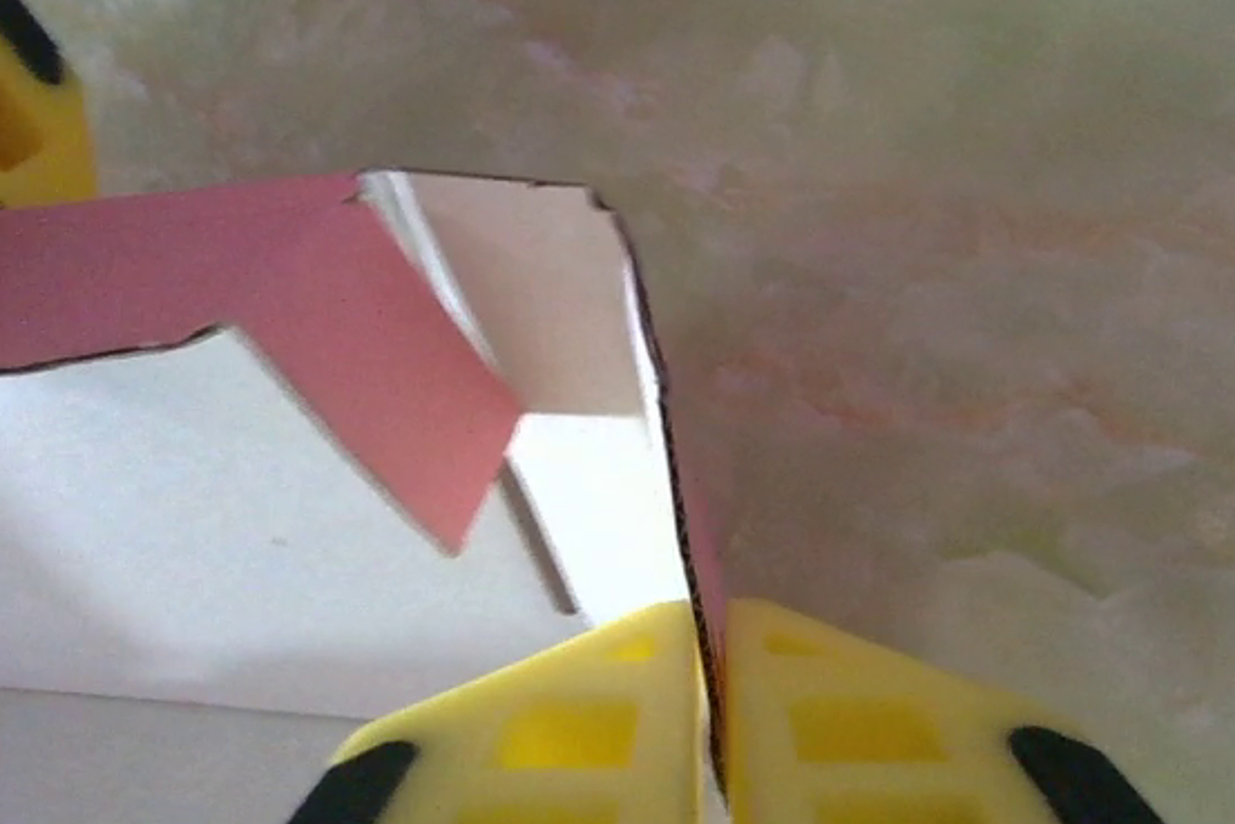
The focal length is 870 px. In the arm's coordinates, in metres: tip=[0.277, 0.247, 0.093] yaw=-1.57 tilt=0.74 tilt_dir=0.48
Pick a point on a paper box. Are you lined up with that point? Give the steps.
Paper box: pixel (260, 467)
Spot straight below the gripper: (874, 568)
Gap right in the image ≈ -0.079 m
Gap up in the image ≈ 0.021 m
Image right, in the arm's axes = (cos(yaw), sin(yaw)) = (cos(-1.57), sin(-1.57)) = (0.001, -1.000)
Image up, in the arm's axes = (-sin(yaw), cos(yaw)) = (1.000, 0.001)
Move = gap right × image right + gap up × image up = -0.079 × (0.001, -1.000) + 0.021 × (1.000, 0.001) = (0.021, 0.079) m
New position = tip + move = (0.277, 0.247) + (0.021, 0.079) = (0.298, 0.326) m
Distance to move = √(0.021² + 0.079²) = 0.082 m
Lined up (within 0.02 m)? 0.082 ≥ 0.02, so no
